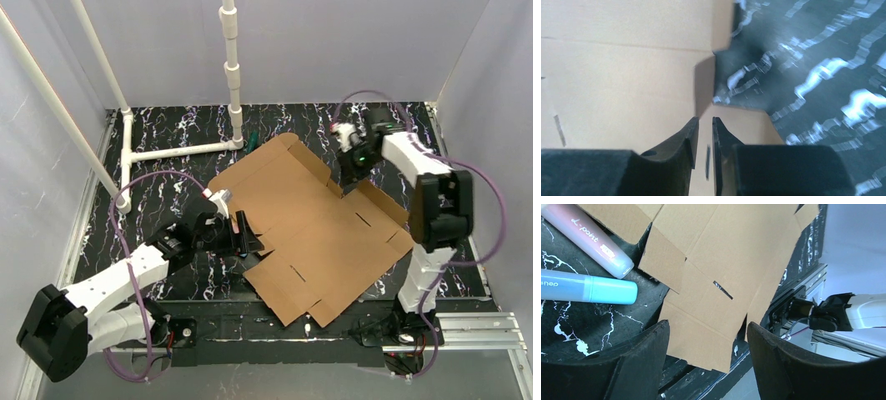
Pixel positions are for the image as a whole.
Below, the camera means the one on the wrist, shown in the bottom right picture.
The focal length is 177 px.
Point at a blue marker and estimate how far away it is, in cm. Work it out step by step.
Pixel: (593, 288)
Edges: (587, 302), (590, 276)
Apparent size = sqrt((590 - 587)**2 + (302 - 276)**2) = 26 px
Real size ~ 2.3 cm
Distance from the camera = focal length * real size / apparent size = 177 * 2.3 / 26 = 15.7 cm
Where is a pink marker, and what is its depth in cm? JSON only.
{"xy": [593, 238], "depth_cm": 14.6}
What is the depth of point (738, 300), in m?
0.327
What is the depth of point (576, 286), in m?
0.144
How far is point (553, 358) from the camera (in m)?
0.158
